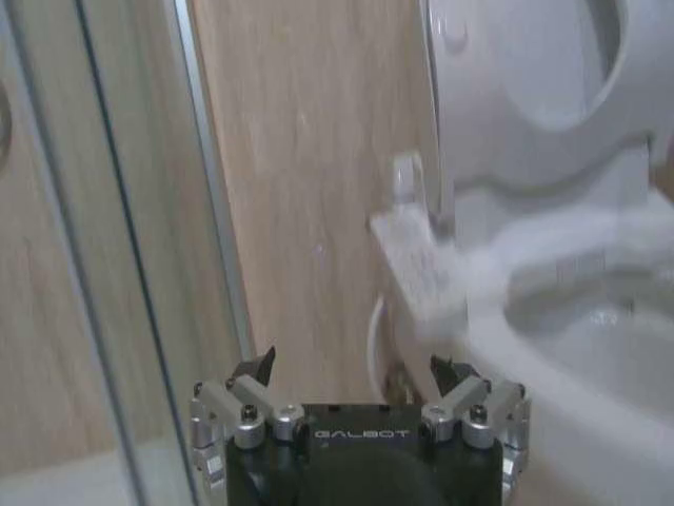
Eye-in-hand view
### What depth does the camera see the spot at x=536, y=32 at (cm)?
54 centimetres

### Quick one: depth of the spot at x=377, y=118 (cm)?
79 centimetres

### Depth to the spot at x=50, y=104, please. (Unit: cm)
35 centimetres

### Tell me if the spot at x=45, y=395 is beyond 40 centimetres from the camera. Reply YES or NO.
YES

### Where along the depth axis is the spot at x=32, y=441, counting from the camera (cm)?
83 centimetres

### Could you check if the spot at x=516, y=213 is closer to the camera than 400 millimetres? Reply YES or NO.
NO

